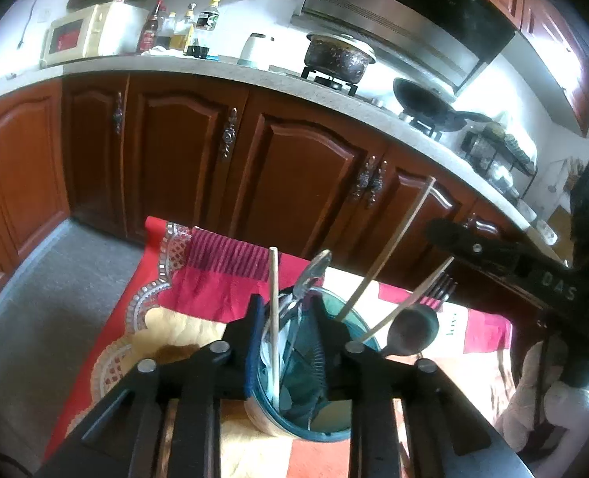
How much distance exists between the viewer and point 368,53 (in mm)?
581

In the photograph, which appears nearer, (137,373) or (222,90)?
(137,373)

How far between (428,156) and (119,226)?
1.158m

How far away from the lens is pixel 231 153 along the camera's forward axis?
2.109ft

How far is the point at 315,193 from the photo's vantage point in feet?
2.318

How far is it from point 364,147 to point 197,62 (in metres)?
0.512

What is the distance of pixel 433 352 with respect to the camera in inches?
13.83

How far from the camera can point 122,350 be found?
0.675ft

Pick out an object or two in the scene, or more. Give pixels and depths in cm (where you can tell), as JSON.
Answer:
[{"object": "fork", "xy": [442, 288]}, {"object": "dark ladle", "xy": [414, 329], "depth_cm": 15.5}, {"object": "teal utensil holder", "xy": [307, 415]}, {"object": "metal spoon", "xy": [311, 272], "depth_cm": 16.3}, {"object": "wooden stick", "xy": [274, 322], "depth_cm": 13.2}]

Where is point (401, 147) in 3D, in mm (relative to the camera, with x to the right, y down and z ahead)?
(304, -258, 597)

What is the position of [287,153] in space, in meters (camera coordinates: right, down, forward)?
(-0.019, -0.238, 0.638)

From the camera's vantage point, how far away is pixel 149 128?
0.591 m

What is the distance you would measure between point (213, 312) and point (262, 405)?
0.190 m

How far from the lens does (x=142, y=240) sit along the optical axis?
2.823ft

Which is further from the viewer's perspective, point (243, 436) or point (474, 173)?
point (474, 173)

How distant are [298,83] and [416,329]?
578 millimetres

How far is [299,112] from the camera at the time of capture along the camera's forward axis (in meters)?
0.568

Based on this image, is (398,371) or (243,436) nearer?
(398,371)
